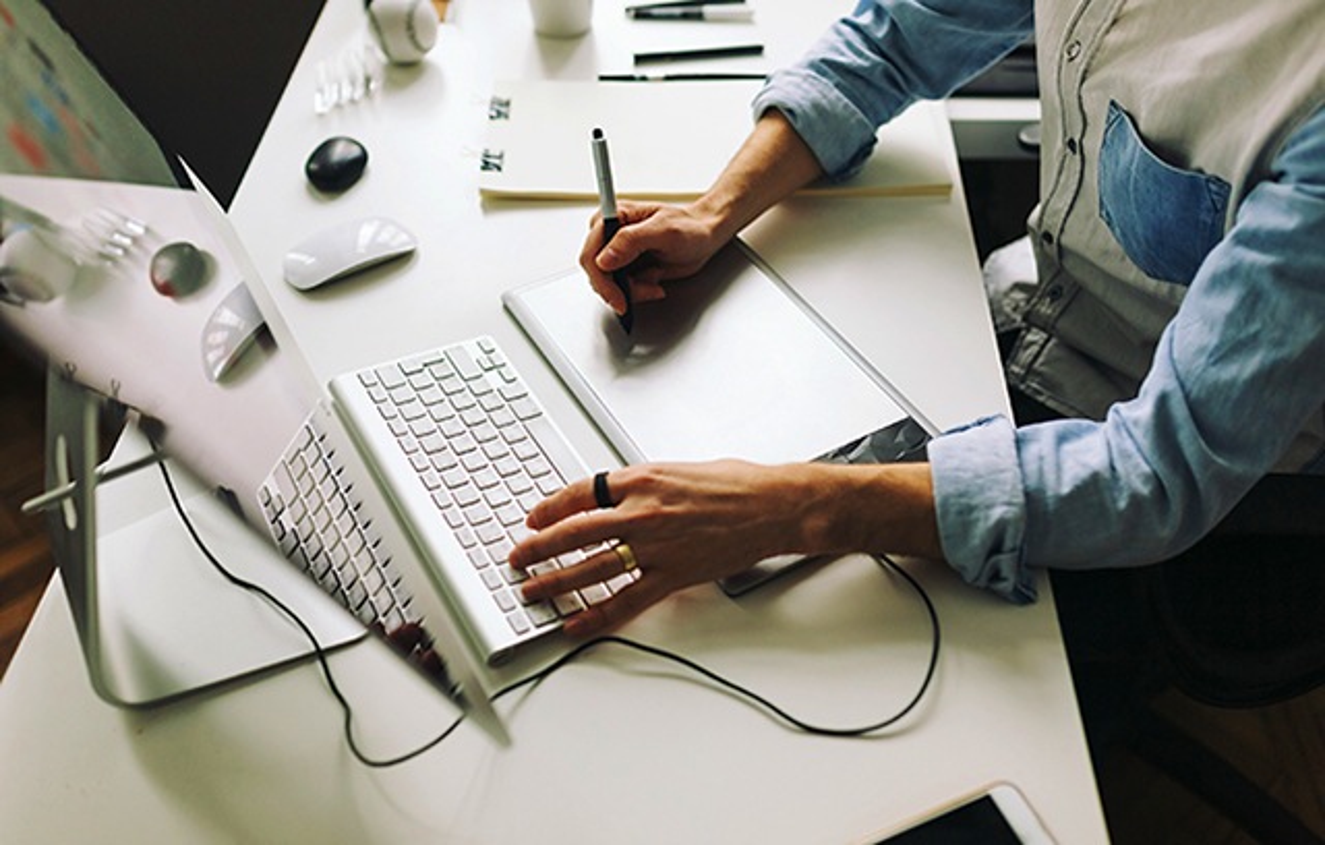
Question: is the white tablet device located at <719, 373> thinner than 0.18 m across
True or false?
Answer: false

Question: Of the white notebook located at <669, 143> and the white computer mouse located at <346, 251>, name the bigger one.
Answer: the white notebook

Question: Q: distance between the white computer mouse located at <346, 251> and the white notebook located at <669, 143>? Round it.
Answer: 0.28 m

Question: Please tell me the depth of the white notebook located at <669, 143> as seen from the camera. Round it.
Answer: 1.18 m

Question: What's the length of the vector from the black pen located at <611, 220> to the white tablet device located at <719, 373>? Round it.
Answer: 0.14 m

